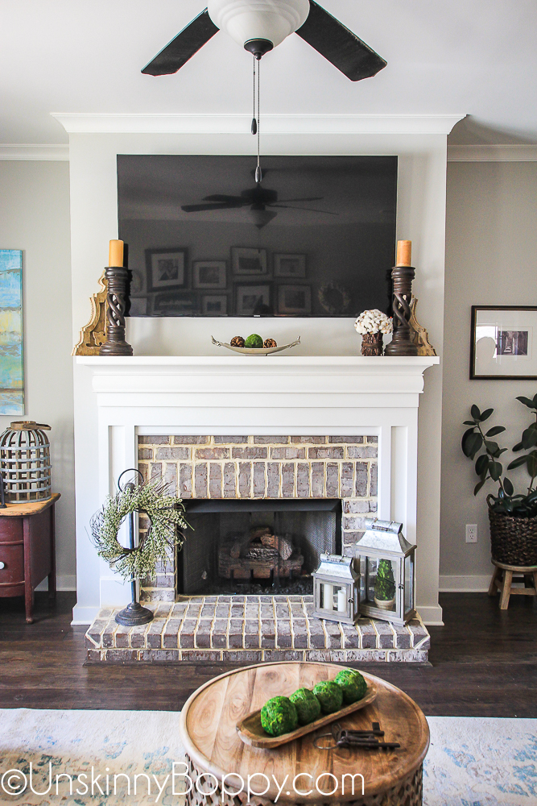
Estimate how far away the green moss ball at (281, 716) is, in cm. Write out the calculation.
Opposite edges: (278, 696), (277, 736)
True span ≈ 10.5 cm
Apparent span = sqrt((278 - 277)^2 + (736 - 696)^2) = 40 px
Focal length ≈ 570 px
Distance from the camera = focal length * true span / apparent span = 570 * 10.5 / 40 = 149.6 cm
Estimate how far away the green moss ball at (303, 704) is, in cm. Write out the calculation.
Opposite edges: (299, 688), (312, 721)
True span ≈ 9.7 cm
Apparent span = sqrt((312 - 299)^2 + (721 - 688)^2) = 35 px
Distance from the camera = focal length * true span / apparent span = 570 * 9.7 / 35 = 158.0 cm
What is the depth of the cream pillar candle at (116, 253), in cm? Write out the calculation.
Opposite edges: (116, 239), (115, 266)
True span ≈ 13.6 cm
Apparent span = sqrt((116 - 115)^2 + (266 - 239)^2) = 27 px
Distance from the camera = focal length * true span / apparent span = 570 * 13.6 / 27 = 287.1 cm
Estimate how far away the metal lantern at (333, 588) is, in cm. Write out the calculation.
Opposite edges: (335, 554), (335, 621)
True span ≈ 32.8 cm
Apparent span = 621 - 554 = 67 px
Distance from the camera = focal length * true span / apparent span = 570 * 32.8 / 67 = 279.0 cm
